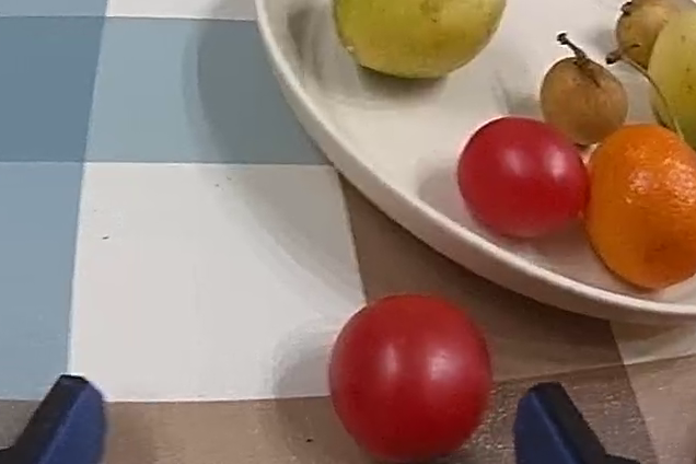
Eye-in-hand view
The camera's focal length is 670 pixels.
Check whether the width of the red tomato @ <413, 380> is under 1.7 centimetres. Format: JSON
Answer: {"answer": false}
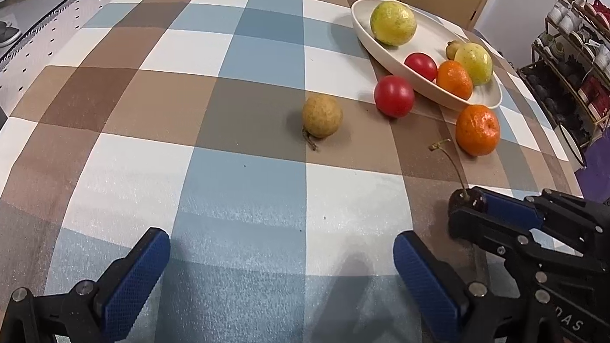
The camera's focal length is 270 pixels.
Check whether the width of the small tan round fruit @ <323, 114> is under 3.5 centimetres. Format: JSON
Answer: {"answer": true}
